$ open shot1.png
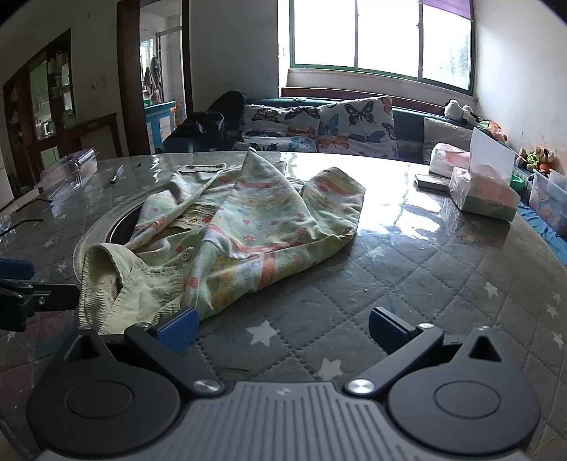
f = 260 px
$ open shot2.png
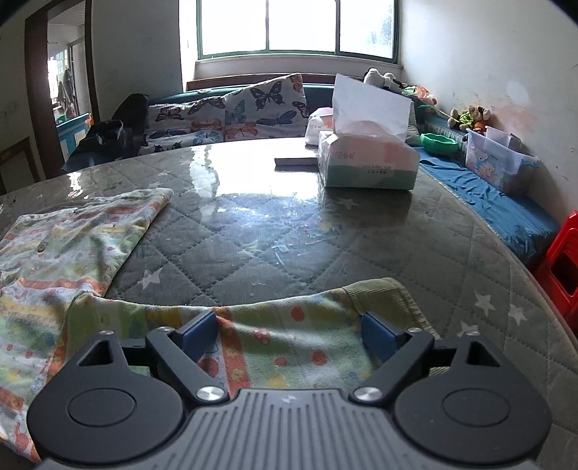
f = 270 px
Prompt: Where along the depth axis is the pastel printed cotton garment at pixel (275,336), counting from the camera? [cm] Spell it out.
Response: fifteen centimetres

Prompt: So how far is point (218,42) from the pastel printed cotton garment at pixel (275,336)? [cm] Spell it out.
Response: two hundred ninety-one centimetres

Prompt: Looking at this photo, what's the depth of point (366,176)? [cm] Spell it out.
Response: thirty-one centimetres

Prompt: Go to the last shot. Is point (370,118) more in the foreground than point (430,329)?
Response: no

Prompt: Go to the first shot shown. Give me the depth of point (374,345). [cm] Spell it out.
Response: eighteen centimetres

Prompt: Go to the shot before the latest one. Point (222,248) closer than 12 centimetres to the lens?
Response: no

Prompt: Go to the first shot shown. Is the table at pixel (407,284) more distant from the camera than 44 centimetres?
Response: no

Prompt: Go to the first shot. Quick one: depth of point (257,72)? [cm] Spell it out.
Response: one hundred eighty-two centimetres

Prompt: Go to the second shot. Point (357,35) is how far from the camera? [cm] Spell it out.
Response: two hundred seven centimetres

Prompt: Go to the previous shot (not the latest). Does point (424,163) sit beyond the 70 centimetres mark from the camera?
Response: yes

